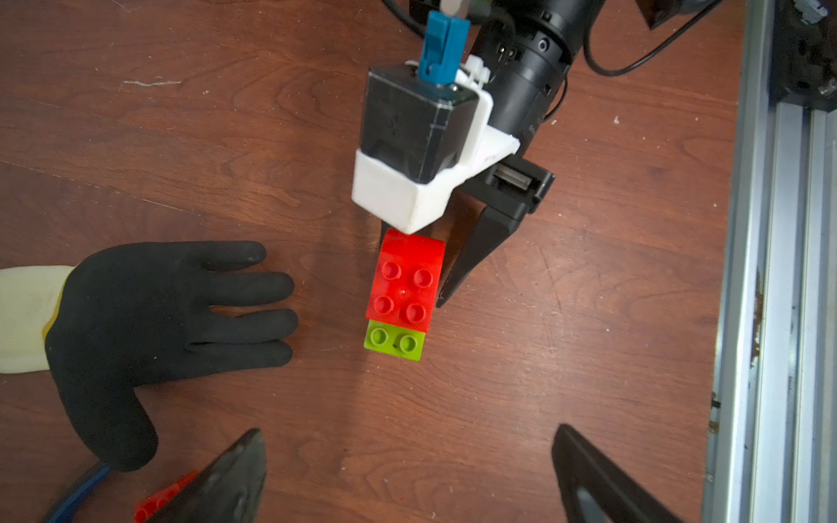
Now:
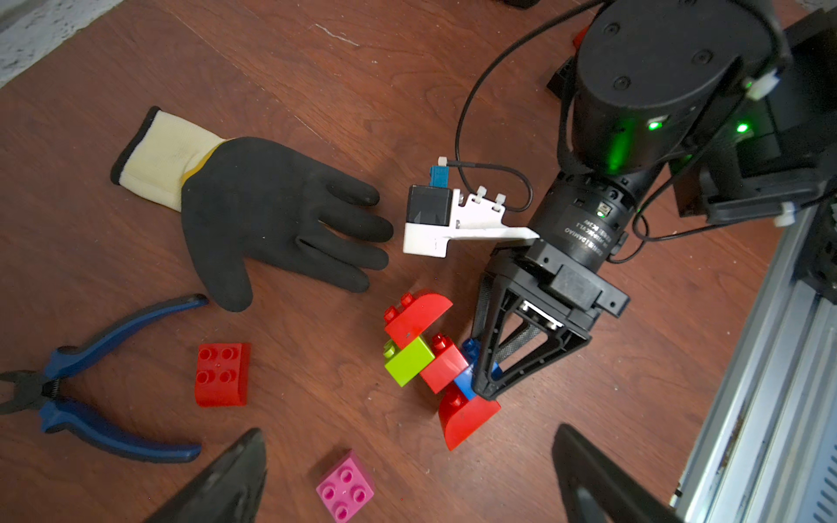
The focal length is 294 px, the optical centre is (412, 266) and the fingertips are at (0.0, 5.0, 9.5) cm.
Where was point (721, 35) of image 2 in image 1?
out of view
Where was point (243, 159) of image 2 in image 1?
[94, 283]
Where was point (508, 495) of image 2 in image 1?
[528, 500]
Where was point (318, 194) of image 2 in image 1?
[192, 281]
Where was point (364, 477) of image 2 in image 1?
out of view
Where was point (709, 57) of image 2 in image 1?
out of view
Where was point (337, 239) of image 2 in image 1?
[231, 323]
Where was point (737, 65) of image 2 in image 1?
out of view
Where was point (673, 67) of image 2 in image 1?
out of view
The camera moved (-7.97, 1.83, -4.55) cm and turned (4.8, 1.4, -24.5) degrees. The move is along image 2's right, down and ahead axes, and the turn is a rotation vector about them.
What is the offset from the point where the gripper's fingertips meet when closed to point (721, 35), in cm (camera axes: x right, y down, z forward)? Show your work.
Same point in image 1: out of view, so can't triangulate
Estimated depth ≈ 12.3 cm
Right of the camera ≈ 13.0 cm
Down from the camera ≈ -9.1 cm
From the fingertips = (right, down, depth) - fingertips = (13.0, -9.1, 12.3) - (0.0, 5.0, 9.5) = (13.0, -14.1, 2.8) cm
Would the fingertips close on that exact spot? no
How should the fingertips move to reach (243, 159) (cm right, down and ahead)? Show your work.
Same point in image 1: (94, 283)
Lens distortion: small
Without the rotation = (94, 283) rotated by (-4.8, -1.4, 24.5) degrees = (99, 170)
Disparity in x = 99 - 243 = -144 px
Pixels from centre = 99 - 412 = -313 px
Depth = (focal length * move right - pixels from centre * move ahead) / disparity = (294 * (-7.97) - (-313) * (-4.55)) / (-144) = (-2343.18 - 1424.15) / (-144) = -3767.33 / (-144) = 26.2 cm
Right of the camera ≈ -15.1 cm
Down from the camera ≈ -9.0 cm
From the fingertips = (right, down, depth) - fingertips = (-15.1, -9.0, 26.2) - (0.0, 5.0, 9.5) = (-15.1, -14.0, 16.7) cm
Would the fingertips close on that exact spot? no
